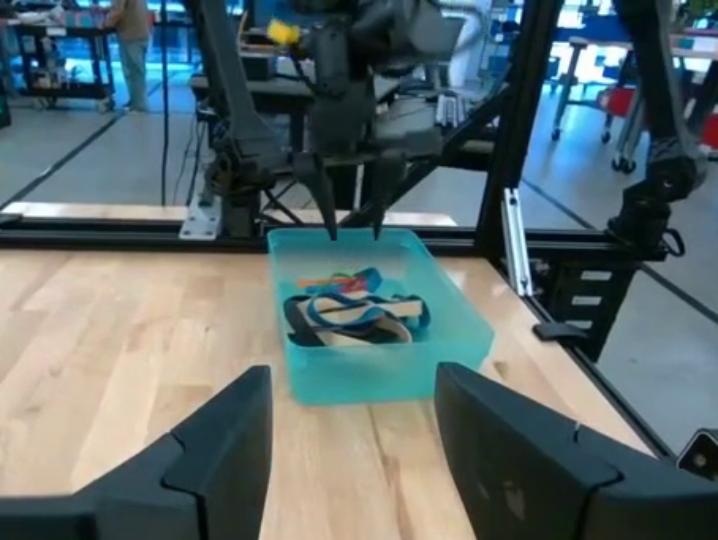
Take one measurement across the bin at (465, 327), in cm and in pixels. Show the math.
Real size ≈ 18.7 cm
Edges: (276, 319), (475, 307)
Size in pixels = √((475 − 276)² + (319 − 307)²) = 199 px
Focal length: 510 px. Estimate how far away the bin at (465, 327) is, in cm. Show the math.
Distance from the camera = focal length × real size / size in pixels = 510 × 18.7 / 199 = 47.9 cm
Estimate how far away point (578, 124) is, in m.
5.095
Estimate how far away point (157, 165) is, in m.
3.868
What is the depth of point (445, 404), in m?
0.099
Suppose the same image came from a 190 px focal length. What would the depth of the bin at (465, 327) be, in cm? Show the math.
Distance from the camera = focal length × real size / size in pixels = 190 × 18.7 / 199 = 17.9 cm
